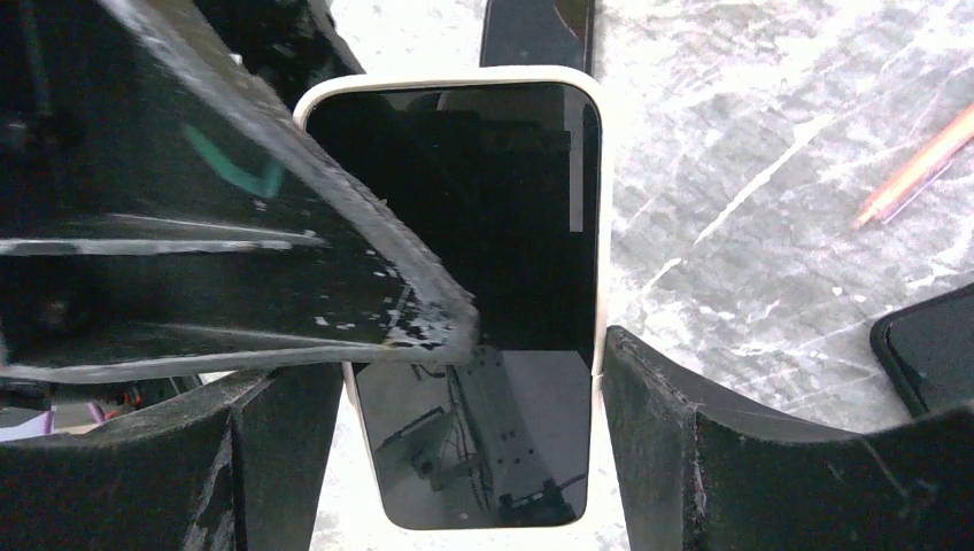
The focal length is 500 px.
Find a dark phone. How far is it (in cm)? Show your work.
Position in the image: (535, 29)
Edges: (483, 30), (592, 37)
Span in the image = sqrt((592 - 483)^2 + (37 - 30)^2) = 109 px
Actual span ≈ 7.7 cm
Distance = focal length * actual span / span in the image = 500 * 7.7 / 109 = 35.3 cm
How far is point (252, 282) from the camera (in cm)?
9.3
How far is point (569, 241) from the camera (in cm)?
12.1
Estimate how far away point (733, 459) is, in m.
0.065
